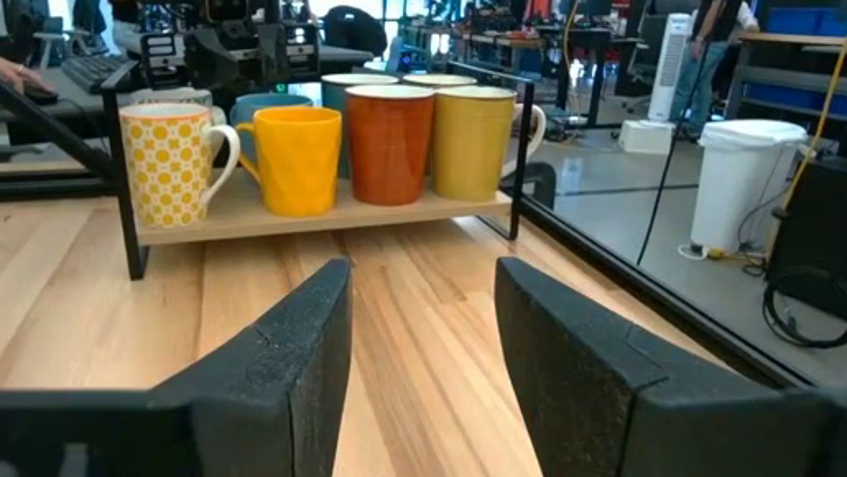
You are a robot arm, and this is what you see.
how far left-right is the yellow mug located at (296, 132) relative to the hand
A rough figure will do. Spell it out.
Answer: left by nine centimetres
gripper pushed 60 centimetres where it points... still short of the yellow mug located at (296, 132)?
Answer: no
